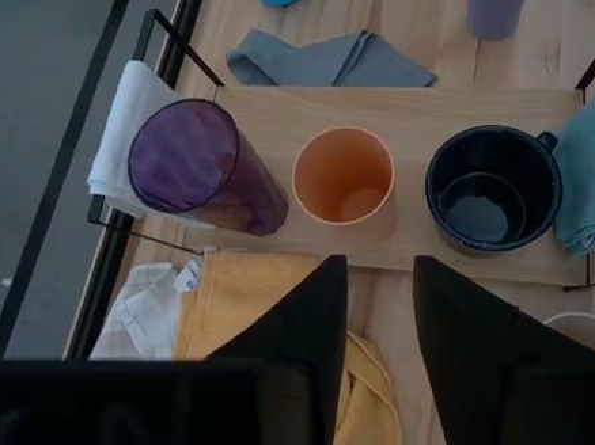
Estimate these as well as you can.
<question>Which way should a virtual pan shift the view, right or left, so that the dark purple tumbler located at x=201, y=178 drifts toward the edge?</question>
<answer>Right</answer>
<question>Should the camera swing right or left to bring the dark purple tumbler toward the centre of the view?</question>
<answer>Left</answer>
